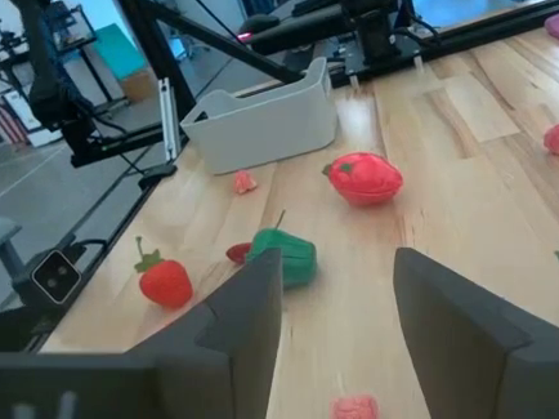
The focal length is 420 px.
> How far apart are the jaw tips and the red fruit at (363, 175)?
Around 266 millimetres.
> Distance and direction, both horizontal and vertical, from the gripper's aim to the strawberry at (166, 288)?
129 millimetres to the left and 146 millimetres down.
> How far must the end effector move forward until its tips are level with the strawberry at (166, 288)?
Around 205 millimetres.
> What is the Euclidean distance from the gripper fingertips to the thin green stem at (558, 253)?
Around 231 millimetres.
